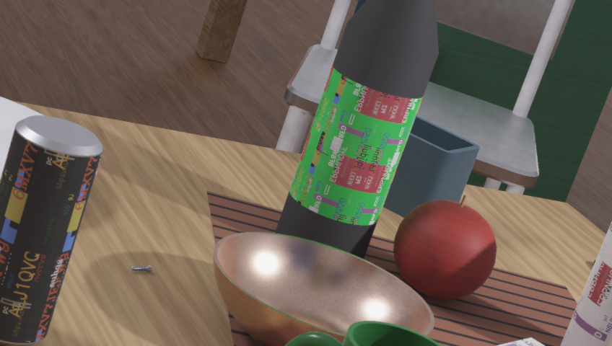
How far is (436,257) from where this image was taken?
1218mm

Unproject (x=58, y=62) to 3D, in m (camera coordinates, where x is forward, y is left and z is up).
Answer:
(3.925, 0.622, 0.279)

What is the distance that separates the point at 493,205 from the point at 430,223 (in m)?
0.349

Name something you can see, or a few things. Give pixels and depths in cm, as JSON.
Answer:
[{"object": "bowl", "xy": [308, 289], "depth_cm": 113.8}]

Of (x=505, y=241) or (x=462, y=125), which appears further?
(x=462, y=125)

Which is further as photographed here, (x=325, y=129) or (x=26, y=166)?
(x=325, y=129)

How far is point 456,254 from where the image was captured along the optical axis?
1217 mm

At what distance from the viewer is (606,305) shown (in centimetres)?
117.8

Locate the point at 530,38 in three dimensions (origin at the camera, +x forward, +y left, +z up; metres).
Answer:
(2.867, -0.412, 0.247)

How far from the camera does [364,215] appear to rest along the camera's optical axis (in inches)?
48.76

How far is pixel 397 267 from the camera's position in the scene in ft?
4.112

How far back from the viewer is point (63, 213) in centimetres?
91.6

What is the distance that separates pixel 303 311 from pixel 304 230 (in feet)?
0.412

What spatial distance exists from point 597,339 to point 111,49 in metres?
3.142

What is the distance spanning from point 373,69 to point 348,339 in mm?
394

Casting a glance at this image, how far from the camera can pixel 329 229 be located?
1.234 meters

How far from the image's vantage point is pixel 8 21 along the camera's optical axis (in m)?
4.124

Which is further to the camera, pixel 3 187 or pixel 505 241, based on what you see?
pixel 505 241
